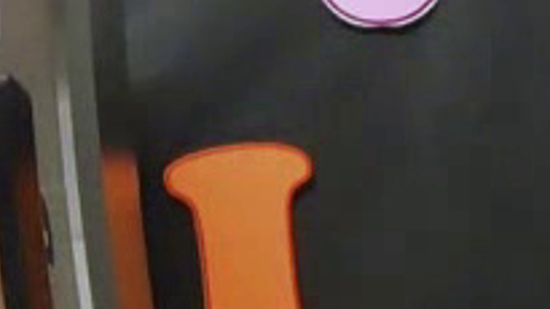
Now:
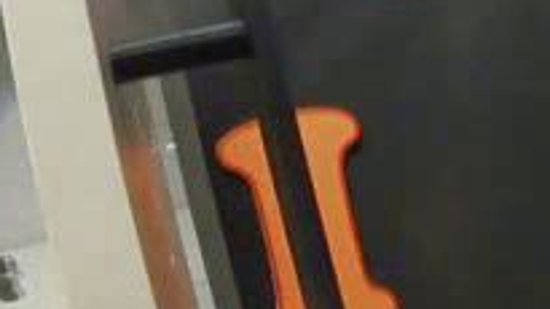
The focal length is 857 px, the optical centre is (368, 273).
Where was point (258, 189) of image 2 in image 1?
[203, 219]
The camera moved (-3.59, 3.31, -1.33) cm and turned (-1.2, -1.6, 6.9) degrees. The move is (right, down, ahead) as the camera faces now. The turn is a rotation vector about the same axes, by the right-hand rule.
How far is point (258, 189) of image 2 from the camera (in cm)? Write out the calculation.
In image 1: (203, 219)
Lens distortion: too large to triangulate
Depth by eye ≈ 74.3 cm
